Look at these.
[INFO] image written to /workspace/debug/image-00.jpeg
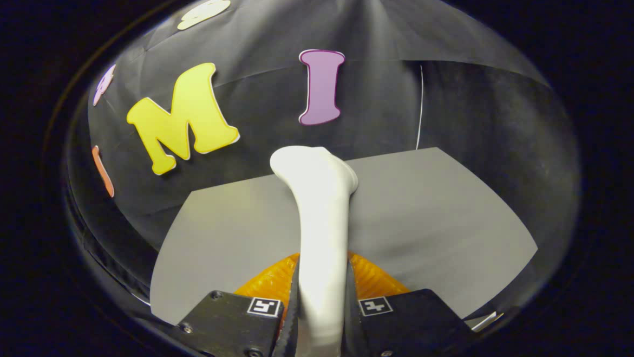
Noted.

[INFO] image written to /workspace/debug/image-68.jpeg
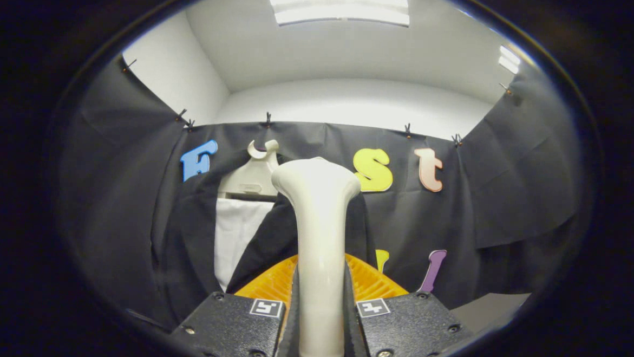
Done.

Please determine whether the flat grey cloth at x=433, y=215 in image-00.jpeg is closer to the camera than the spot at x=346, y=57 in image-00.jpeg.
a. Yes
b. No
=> a
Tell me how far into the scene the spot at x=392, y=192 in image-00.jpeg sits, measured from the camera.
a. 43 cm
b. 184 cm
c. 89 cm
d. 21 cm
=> d
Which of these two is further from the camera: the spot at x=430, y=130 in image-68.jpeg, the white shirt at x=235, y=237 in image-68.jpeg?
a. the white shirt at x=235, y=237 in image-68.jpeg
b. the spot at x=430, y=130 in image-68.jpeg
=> b
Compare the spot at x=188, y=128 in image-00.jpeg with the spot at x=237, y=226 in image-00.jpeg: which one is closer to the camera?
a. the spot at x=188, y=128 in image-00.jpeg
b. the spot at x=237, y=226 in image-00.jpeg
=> b
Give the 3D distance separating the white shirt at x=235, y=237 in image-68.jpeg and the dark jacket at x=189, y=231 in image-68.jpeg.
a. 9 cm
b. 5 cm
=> a
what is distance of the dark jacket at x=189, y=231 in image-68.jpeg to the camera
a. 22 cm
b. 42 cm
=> a
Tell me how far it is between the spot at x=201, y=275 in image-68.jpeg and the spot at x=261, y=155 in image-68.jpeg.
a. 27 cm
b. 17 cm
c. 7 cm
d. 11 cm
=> a
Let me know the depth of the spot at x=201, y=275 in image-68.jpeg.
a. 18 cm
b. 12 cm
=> a
